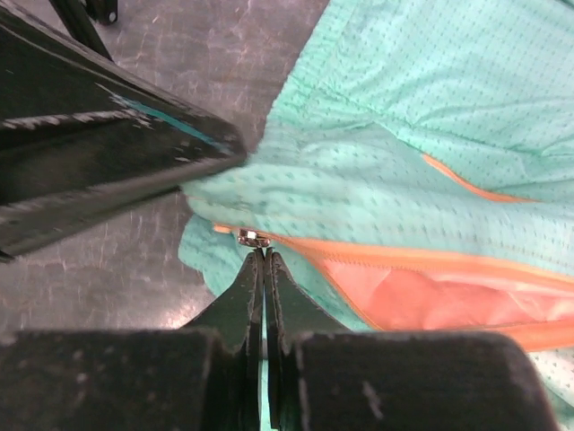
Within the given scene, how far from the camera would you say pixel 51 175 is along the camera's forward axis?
10.1 centimetres

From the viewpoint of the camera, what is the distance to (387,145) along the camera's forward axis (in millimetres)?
271

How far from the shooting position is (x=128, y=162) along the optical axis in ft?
0.363

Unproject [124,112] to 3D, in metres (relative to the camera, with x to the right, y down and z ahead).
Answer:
(-0.048, -0.031, 0.113)

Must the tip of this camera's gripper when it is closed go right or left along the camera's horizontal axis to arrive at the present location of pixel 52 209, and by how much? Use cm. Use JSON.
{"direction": "left", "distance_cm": 4.9}

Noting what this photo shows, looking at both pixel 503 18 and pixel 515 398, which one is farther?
pixel 503 18

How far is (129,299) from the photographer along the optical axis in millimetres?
275

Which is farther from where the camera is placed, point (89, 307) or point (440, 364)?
point (89, 307)

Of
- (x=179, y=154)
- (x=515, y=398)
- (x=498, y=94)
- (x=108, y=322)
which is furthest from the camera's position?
(x=498, y=94)

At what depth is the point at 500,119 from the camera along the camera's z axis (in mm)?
301

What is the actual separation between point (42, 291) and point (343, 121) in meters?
0.255

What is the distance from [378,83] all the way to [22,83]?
0.844 feet

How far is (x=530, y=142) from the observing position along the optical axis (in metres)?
0.297

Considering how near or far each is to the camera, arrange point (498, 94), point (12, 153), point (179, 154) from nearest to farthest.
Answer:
point (12, 153) < point (179, 154) < point (498, 94)

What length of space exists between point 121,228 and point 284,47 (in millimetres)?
199

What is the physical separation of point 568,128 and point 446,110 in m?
0.088

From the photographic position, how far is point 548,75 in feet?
1.017

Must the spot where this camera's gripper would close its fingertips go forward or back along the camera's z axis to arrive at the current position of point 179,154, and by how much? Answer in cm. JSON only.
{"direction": "back", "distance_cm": 3.1}

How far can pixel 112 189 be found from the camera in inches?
4.12

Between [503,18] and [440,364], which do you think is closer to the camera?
[440,364]

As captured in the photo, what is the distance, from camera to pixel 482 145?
294 millimetres

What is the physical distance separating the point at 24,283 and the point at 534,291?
0.346 m

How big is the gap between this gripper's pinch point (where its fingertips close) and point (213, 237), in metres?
0.115

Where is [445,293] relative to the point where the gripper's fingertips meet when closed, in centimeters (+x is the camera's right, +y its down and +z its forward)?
(10.9, 3.2, 10.3)

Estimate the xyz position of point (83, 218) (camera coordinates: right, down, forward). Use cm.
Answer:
(-5.7, 0.1, 10.5)

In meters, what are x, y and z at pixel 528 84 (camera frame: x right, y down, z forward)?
(0.188, -0.101, 0.308)

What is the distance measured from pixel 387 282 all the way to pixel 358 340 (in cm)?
22.5
